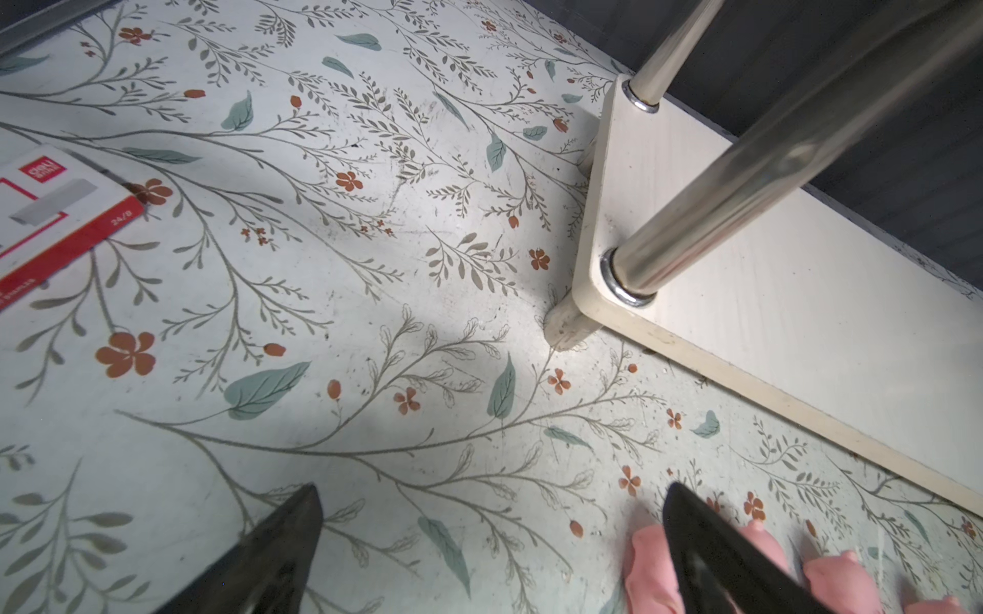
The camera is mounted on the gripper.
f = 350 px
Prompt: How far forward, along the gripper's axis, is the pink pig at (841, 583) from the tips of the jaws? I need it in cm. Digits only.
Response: 4.2

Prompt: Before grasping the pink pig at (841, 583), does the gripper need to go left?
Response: No.

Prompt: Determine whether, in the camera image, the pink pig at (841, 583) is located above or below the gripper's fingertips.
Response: Below.

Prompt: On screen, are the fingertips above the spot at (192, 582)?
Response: Yes.

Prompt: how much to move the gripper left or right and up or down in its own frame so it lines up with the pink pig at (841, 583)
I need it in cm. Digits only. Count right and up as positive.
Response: 19.2, -12.3

